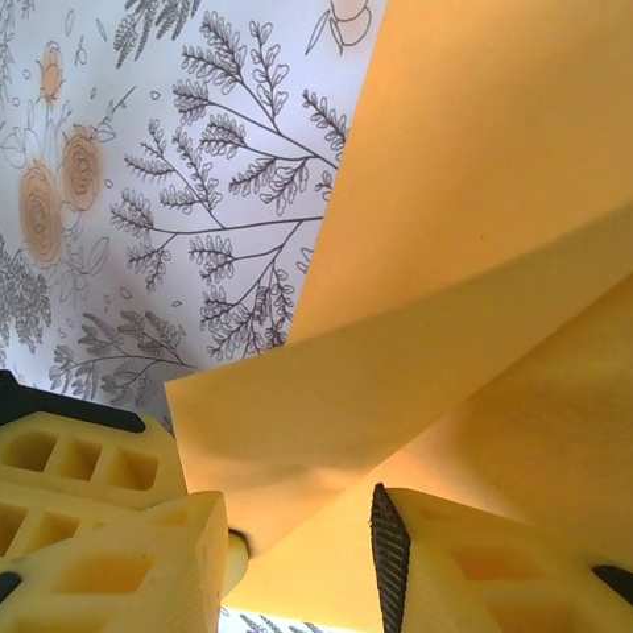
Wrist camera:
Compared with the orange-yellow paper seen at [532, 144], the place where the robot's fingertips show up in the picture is lower.
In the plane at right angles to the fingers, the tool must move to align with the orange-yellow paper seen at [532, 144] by 37 millimetres right and 62 millimetres up.
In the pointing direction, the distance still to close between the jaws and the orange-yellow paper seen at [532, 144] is 16 millimetres.
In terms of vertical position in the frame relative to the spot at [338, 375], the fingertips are further down.
